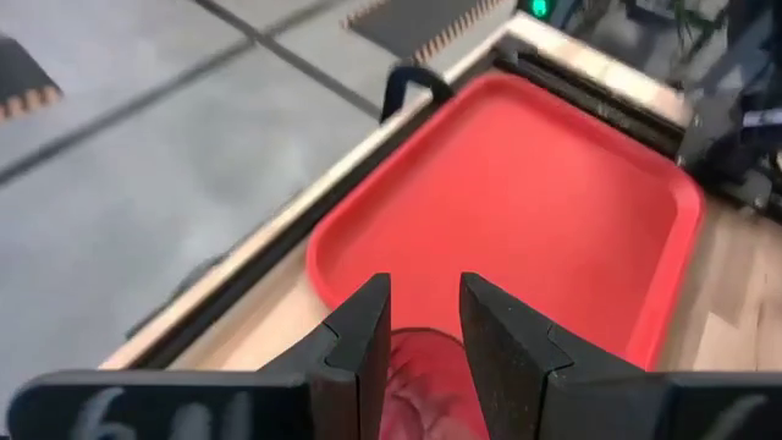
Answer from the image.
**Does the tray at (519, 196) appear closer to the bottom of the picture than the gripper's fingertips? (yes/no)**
No

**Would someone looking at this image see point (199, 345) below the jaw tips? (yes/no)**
Yes

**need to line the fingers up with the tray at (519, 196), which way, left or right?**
Right

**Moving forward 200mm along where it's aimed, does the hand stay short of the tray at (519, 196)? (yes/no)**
Yes

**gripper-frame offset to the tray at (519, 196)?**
Right 151mm, down 85mm, forward 394mm

